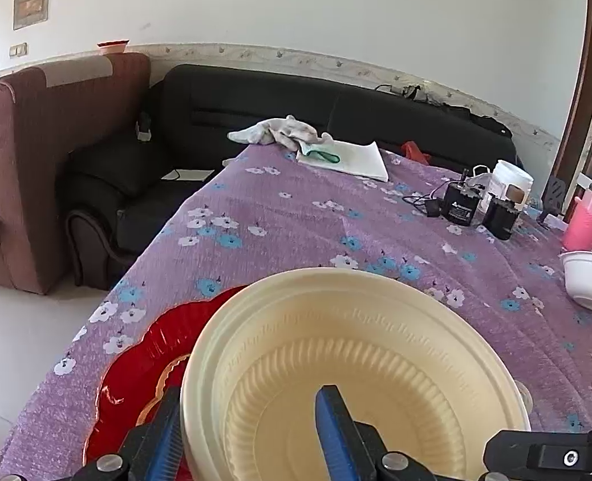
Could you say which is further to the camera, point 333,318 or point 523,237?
point 523,237

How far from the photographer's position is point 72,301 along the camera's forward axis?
47.25 inches

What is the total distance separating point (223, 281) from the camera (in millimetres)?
289

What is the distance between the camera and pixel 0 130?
0.81 meters

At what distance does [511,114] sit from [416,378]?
205.5 centimetres

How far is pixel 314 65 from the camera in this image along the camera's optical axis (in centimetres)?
165.0

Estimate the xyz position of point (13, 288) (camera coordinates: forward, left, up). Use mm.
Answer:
(1165, 1230, -158)

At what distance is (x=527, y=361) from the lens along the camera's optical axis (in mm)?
274

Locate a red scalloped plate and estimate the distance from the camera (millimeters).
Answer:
(142, 376), 155 millimeters

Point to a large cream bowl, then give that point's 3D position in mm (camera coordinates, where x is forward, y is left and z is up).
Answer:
(370, 404), at (154, -38, -78)

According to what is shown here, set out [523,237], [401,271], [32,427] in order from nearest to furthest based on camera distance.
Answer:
[32,427], [401,271], [523,237]

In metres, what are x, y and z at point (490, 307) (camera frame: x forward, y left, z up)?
(0.319, -0.204, -0.060)

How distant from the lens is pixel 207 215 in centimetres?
37.6

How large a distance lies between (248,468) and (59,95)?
1.35 metres

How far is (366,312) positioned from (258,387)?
6.6 cm

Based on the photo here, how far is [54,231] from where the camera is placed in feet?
3.83

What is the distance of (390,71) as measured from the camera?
5.355 feet

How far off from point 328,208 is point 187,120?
128.9 centimetres

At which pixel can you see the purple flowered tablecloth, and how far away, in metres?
(313, 216), 0.427 metres

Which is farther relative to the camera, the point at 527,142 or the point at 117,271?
the point at 527,142

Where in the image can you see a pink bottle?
(587,219)
